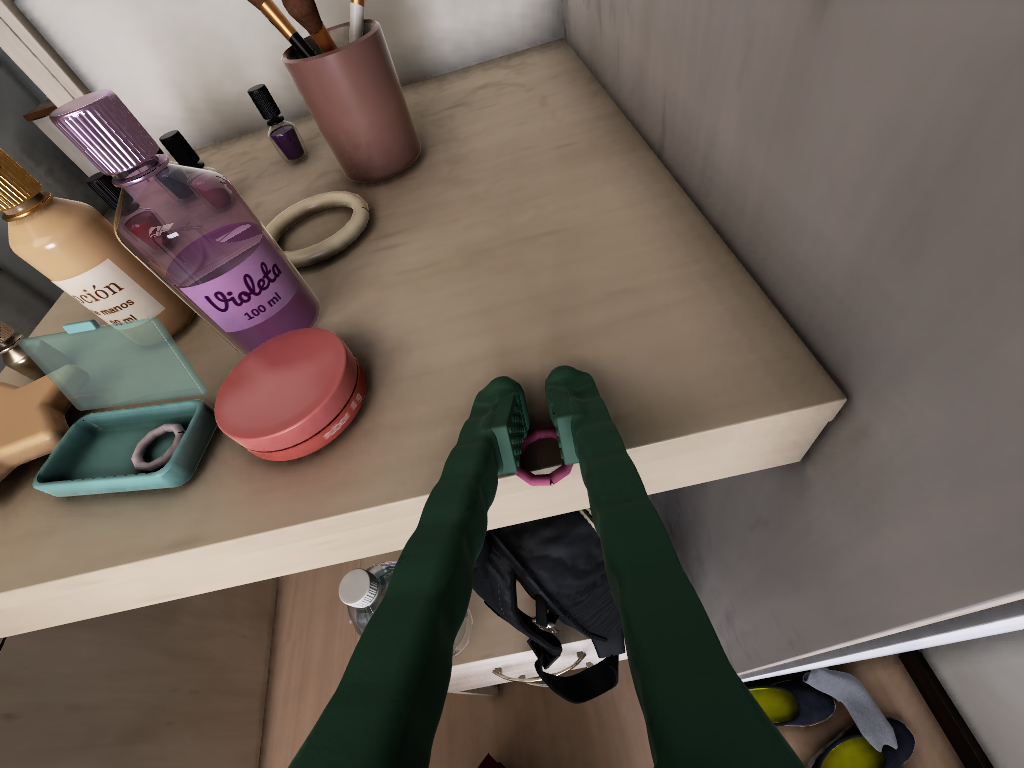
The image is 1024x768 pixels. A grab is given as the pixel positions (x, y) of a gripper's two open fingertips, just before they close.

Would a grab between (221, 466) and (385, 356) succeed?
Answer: Yes

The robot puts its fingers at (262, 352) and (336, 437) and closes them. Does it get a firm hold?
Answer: No

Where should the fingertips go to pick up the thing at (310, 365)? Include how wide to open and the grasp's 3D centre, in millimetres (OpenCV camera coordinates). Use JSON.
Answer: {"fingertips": [[225, 464], [369, 342]], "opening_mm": 86, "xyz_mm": [-102, 7, 209]}

